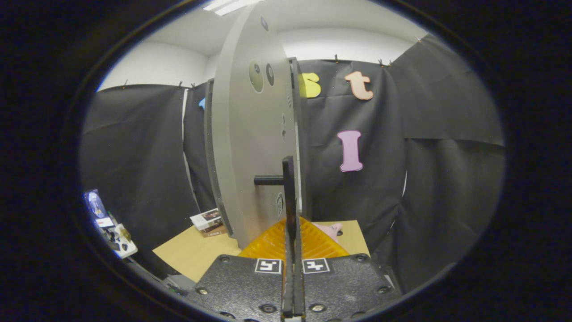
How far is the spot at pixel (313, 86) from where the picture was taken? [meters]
0.895 m
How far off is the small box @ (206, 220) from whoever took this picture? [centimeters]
71.2 cm
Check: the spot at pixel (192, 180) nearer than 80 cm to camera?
no
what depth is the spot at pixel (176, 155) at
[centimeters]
98.7 cm
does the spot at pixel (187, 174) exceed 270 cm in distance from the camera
no
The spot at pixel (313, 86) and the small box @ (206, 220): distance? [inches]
49.6 in
